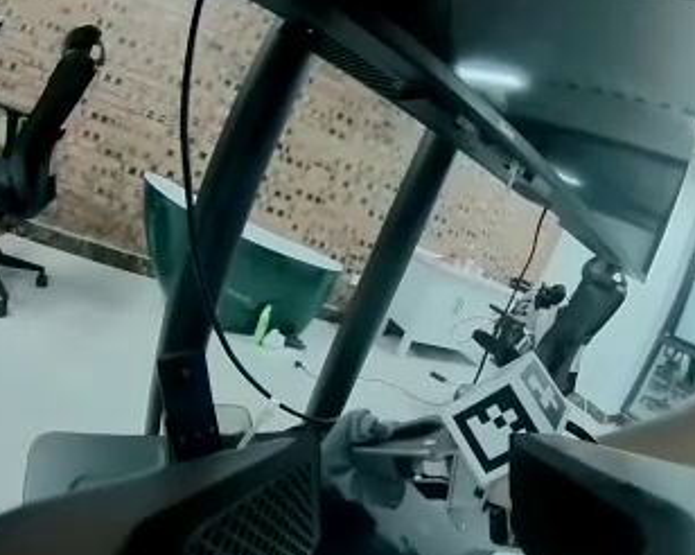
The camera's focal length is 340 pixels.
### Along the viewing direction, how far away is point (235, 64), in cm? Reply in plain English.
In camera coordinates, point (235, 64) has a depth of 199.9 cm.

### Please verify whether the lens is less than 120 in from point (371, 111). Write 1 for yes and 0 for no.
1

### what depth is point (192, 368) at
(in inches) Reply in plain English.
From the viewpoint of this photo, point (192, 368) is 9.7 in away.

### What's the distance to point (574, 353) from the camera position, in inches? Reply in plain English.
Point (574, 353) is at a depth of 59.0 in.

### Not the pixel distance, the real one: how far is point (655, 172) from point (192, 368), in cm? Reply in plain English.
The distance separating point (655, 172) and point (192, 368) is roughly 68.2 cm.

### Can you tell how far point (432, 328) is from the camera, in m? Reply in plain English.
Point (432, 328) sits 2.599 m from the camera.

